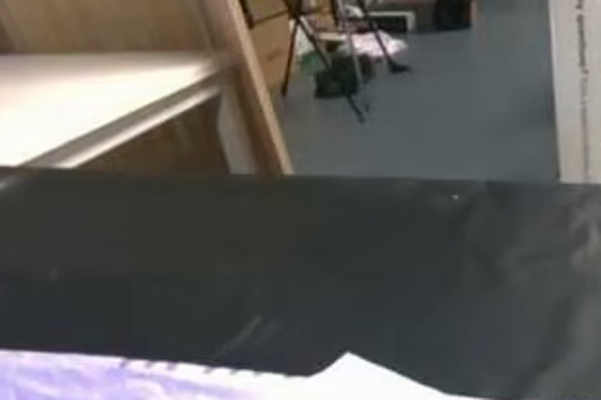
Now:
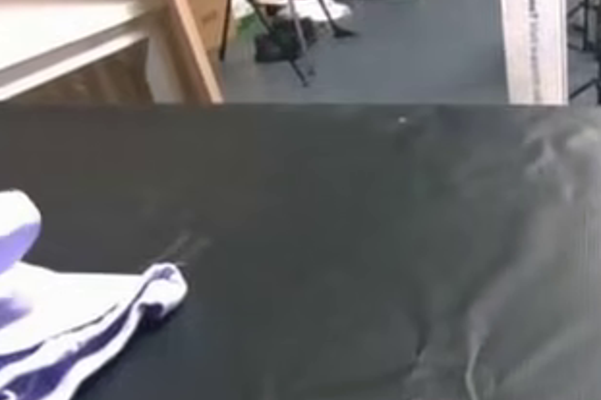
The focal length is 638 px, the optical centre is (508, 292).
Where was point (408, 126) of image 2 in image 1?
[461, 205]
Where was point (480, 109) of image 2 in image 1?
[529, 187]
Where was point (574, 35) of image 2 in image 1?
out of view
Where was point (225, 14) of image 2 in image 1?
[288, 51]
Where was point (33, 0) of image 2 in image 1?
[120, 59]
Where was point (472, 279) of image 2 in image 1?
[519, 375]
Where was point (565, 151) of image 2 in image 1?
out of view
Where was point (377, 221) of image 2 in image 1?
[431, 308]
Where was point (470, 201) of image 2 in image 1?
[519, 289]
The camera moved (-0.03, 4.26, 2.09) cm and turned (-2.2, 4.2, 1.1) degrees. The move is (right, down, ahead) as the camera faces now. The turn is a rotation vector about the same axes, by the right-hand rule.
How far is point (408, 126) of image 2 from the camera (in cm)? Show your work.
Same point in image 1: (461, 205)
Lens distortion: small
Without the rotation = (461, 205) rotated by (2.2, -4.2, -1.1) degrees = (411, 180)
Parallax in y = 180 - 126 = 54 px
Pixels from centre = 180 - 292 = -112 px
Depth = (focal length · move down - pixels from centre · move ahead) / parallax = (638 · 4.26 - (-112) · 2.09) / 54 = (2717.88 - (-234.08)) / 54 = 2951.96 / 54 = 54.7 cm
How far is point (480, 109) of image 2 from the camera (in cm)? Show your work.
Same point in image 1: (529, 187)
Lens distortion: small
Without the rotation = (529, 187) rotated by (2.2, -4.2, -1.1) degrees = (480, 162)
Parallax in y = 162 - 109 = 53 px
Pixels from centre = 162 - 292 = -130 px
Depth = (focal length · move down - pixels from centre · move ahead) / parallax = (638 · 4.26 - (-130) · 2.09) / 53 = (2717.88 - (-271.7)) / 53 = 2989.58 / 53 = 56.4 cm
